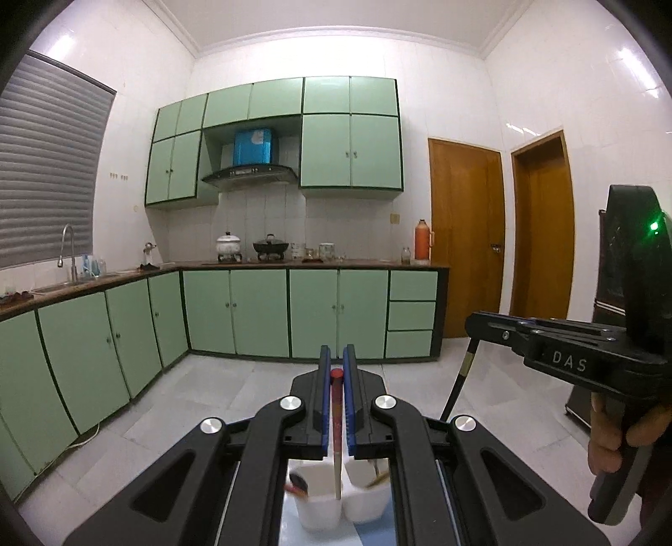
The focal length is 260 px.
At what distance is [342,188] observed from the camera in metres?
1.85

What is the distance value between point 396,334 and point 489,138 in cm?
232.1

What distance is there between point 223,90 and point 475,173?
258.3cm

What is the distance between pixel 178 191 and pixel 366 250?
1.81 m

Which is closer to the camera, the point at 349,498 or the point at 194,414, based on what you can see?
the point at 349,498

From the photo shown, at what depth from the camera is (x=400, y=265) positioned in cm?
182.3

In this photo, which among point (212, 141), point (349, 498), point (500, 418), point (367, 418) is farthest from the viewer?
point (212, 141)

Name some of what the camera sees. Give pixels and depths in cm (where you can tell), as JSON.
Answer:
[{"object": "orange flask", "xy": [421, 240], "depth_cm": 191.7}, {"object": "faucet", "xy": [73, 269]}, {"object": "red chopstick", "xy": [336, 403]}, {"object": "black chopstick", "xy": [459, 378]}, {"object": "bench", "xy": [356, 263], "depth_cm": 185.8}, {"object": "white holder", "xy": [319, 504], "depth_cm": 25.3}]

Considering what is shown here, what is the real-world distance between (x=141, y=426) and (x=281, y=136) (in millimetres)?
2564

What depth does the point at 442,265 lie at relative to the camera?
6.077 ft

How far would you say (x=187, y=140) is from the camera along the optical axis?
176.2cm

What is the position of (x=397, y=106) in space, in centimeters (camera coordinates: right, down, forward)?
(50.0, -145.8, 168.9)

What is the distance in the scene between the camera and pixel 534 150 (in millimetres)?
1683

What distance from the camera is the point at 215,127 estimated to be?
68.74 inches

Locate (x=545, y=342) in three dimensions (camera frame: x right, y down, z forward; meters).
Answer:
(0.098, 0.027, 0.089)

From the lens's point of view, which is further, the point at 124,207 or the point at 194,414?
the point at 124,207

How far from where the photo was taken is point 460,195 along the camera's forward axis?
2.23 metres

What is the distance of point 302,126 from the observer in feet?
5.73
